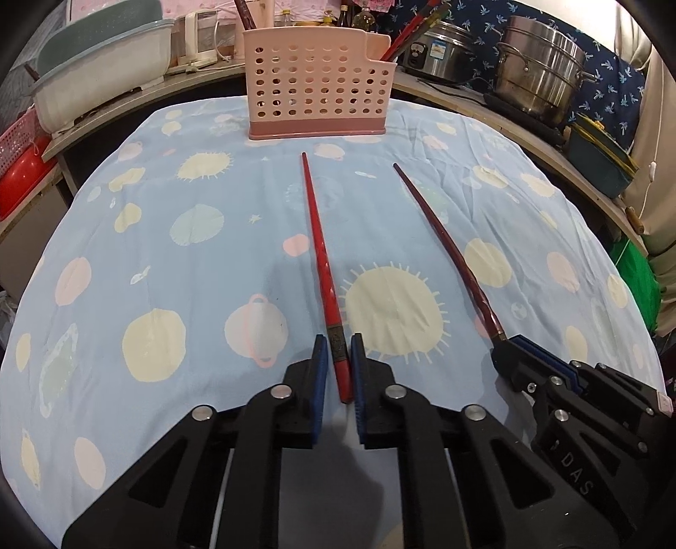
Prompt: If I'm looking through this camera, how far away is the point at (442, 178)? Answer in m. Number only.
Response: 0.255

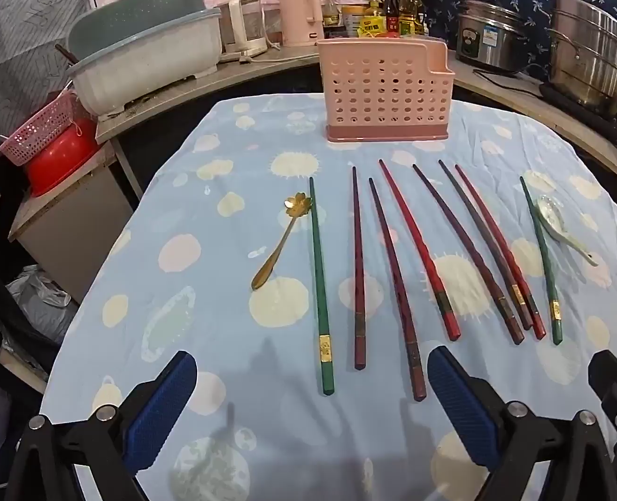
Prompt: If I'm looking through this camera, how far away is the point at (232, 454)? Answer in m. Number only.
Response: 0.138

